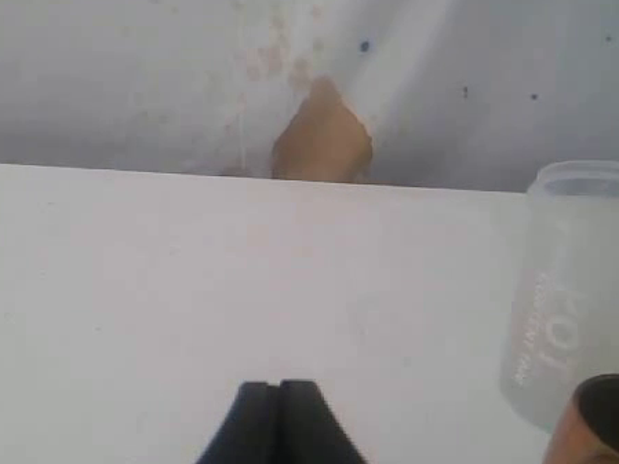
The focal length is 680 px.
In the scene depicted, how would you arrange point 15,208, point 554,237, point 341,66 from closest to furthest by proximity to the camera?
point 554,237 < point 15,208 < point 341,66

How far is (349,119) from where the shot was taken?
29.93 inches

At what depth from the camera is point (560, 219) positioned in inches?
14.26

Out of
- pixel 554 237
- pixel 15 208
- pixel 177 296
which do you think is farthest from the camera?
pixel 15 208

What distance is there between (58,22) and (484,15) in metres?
0.444

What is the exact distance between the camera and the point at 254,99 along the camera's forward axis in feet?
2.473

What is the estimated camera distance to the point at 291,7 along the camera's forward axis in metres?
0.709

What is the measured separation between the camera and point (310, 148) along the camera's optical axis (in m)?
0.775

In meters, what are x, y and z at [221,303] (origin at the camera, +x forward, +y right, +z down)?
(0.510, -0.067, 0.054)

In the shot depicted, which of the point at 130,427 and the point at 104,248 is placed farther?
the point at 104,248

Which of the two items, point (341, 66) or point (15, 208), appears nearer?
point (15, 208)

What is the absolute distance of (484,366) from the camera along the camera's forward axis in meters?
0.461

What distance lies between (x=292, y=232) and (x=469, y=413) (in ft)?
0.872

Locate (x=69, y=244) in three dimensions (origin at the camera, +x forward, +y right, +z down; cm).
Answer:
(57.9, -20.8, 1.1)

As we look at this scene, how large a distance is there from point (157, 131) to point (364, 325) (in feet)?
1.291

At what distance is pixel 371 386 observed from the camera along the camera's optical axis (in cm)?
43.4

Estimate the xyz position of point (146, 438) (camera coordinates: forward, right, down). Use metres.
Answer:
(0.378, -0.092, 0.117)

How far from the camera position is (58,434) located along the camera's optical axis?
375mm

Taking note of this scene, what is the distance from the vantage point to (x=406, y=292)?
543 mm

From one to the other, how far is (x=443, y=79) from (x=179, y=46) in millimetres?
285

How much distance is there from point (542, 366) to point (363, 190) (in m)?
0.369

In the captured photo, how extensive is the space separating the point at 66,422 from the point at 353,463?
0.340 meters

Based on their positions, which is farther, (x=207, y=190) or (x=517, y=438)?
(x=207, y=190)
